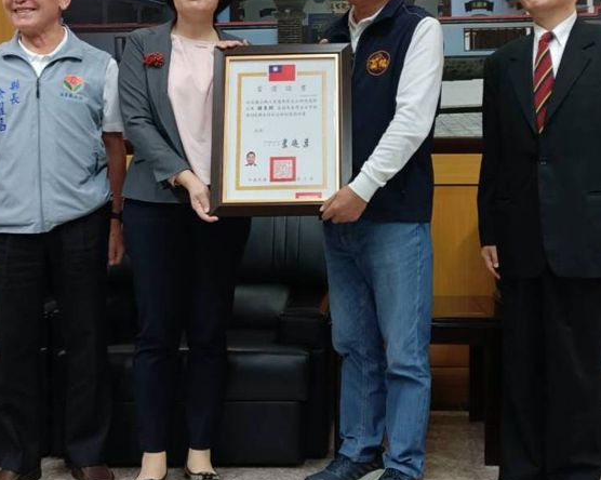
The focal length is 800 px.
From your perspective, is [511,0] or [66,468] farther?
[511,0]

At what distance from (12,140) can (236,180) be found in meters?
0.66

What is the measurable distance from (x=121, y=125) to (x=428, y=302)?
1.01 meters

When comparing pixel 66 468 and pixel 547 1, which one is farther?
pixel 66 468

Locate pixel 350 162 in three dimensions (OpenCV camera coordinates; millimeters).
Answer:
(131, -203, 2098)

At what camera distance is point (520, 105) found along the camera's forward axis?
2.11m

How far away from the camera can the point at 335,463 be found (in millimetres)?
2406

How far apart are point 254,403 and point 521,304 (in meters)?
0.89

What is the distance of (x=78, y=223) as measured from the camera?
2270mm

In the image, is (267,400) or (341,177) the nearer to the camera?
(341,177)

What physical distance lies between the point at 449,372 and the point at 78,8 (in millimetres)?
2139

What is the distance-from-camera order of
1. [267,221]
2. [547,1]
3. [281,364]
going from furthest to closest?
[267,221]
[281,364]
[547,1]

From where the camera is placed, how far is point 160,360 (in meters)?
2.30

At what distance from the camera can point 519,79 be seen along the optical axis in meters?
2.13

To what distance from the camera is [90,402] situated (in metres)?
2.37

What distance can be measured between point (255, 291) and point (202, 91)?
1007 millimetres

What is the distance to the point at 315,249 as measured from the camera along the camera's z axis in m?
2.96

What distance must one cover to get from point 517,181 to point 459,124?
114 cm

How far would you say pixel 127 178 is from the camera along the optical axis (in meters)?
2.24

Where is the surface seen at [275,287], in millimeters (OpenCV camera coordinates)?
(-95, 175, 3019)

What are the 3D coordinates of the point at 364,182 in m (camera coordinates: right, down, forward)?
(0.16, -0.15, 2.05)

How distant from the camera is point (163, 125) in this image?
7.10ft

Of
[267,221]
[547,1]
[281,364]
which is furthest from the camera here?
[267,221]
